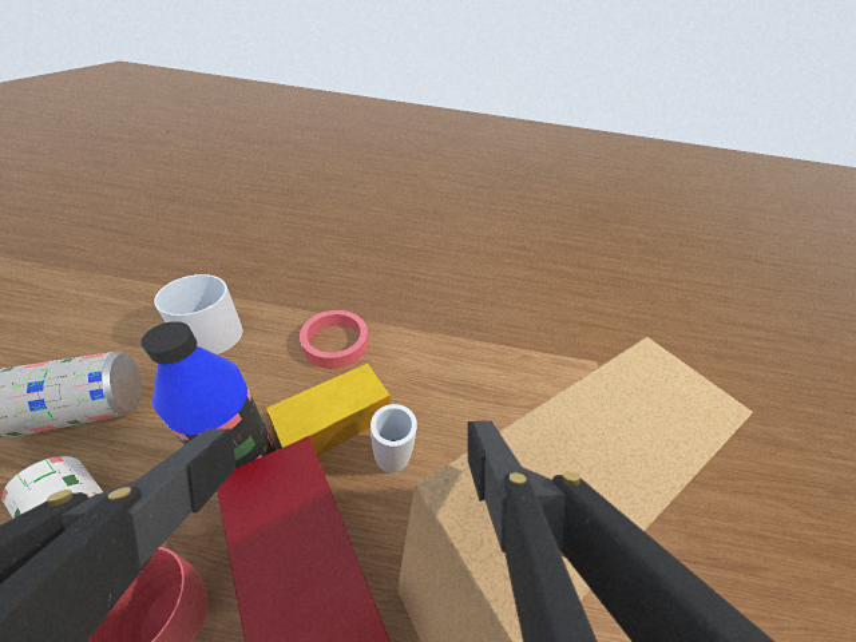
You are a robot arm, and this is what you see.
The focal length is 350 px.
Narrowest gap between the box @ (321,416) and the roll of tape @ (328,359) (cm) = 4.6
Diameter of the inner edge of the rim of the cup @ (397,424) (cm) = 3.7
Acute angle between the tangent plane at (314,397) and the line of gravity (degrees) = 90
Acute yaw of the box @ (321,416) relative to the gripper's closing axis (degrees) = 32
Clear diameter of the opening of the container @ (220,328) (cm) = 7.8
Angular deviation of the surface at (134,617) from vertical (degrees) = 14
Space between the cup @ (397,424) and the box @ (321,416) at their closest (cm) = 2.1
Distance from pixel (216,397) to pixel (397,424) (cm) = 18.6
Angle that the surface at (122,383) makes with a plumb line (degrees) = 0
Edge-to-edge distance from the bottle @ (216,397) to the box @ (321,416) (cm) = 0.6
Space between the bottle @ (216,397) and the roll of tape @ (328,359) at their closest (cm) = 11.2
